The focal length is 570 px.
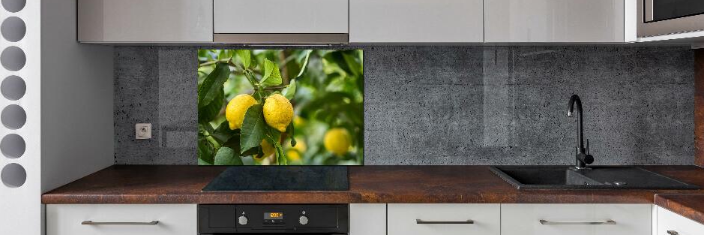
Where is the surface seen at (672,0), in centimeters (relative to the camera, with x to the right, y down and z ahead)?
(111, -41, 200)

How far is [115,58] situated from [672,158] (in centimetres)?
253

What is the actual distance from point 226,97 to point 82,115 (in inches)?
23.6

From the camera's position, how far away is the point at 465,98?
8.42ft

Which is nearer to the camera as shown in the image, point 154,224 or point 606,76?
point 154,224

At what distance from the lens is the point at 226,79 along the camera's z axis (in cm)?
255

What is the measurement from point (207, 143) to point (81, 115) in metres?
0.54

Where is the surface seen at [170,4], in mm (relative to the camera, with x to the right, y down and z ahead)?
(-690, -431, 2179)

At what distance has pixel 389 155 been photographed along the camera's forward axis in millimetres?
2579

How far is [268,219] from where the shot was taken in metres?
1.90

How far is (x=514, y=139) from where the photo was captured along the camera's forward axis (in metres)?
2.57

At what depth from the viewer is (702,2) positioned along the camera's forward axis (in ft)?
6.18

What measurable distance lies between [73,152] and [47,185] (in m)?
0.23

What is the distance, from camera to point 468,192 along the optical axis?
1918mm

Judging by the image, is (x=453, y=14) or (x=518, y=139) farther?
(x=518, y=139)

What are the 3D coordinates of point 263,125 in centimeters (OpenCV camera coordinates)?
(-39, 4, 253)

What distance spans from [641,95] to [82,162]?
238 cm

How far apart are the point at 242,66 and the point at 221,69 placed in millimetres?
95

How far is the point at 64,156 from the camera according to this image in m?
2.08

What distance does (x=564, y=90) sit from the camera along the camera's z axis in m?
2.56

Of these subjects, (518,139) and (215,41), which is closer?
(215,41)
